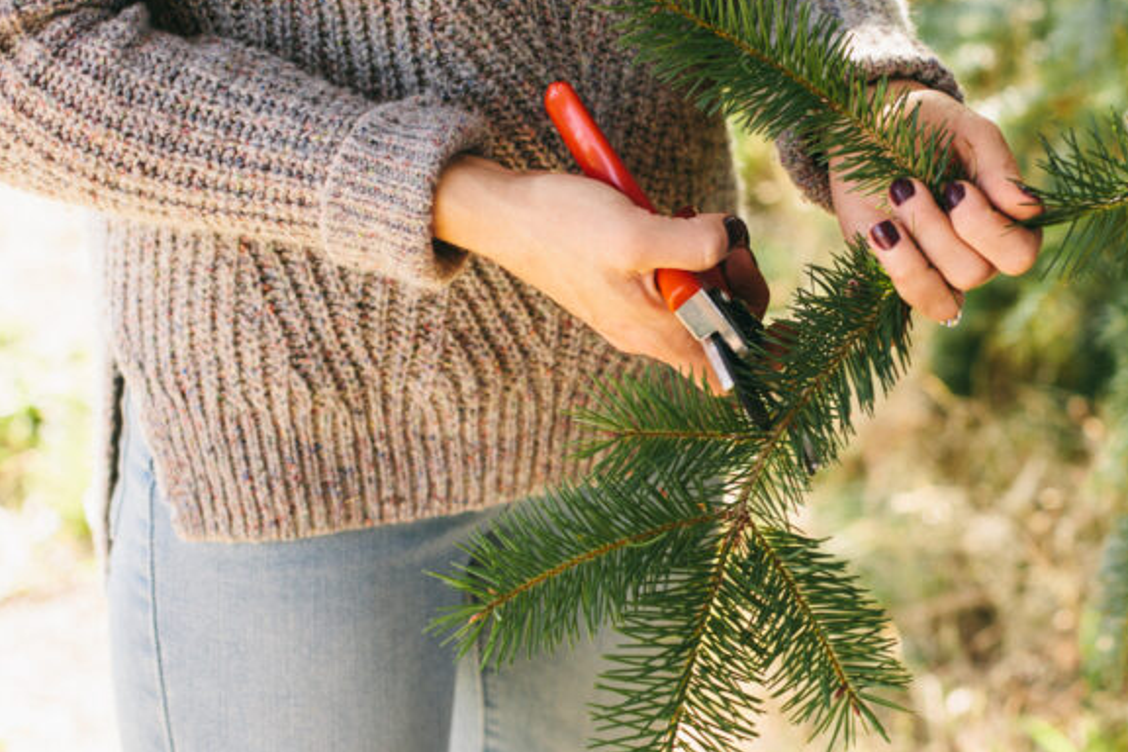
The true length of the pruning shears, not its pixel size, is 18 cm.
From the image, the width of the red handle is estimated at 2 cm.
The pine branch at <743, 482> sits 75 cm from the camera.
